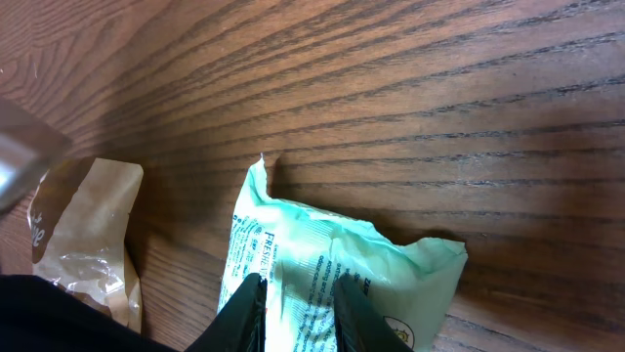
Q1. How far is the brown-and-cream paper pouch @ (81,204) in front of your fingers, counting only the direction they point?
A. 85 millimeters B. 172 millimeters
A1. A

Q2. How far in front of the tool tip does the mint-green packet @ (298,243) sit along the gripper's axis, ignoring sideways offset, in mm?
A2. 13 millimeters

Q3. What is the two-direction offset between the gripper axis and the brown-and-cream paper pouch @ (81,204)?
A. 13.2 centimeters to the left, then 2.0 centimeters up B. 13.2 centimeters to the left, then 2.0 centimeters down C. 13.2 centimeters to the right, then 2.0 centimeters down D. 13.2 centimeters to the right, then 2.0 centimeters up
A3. B

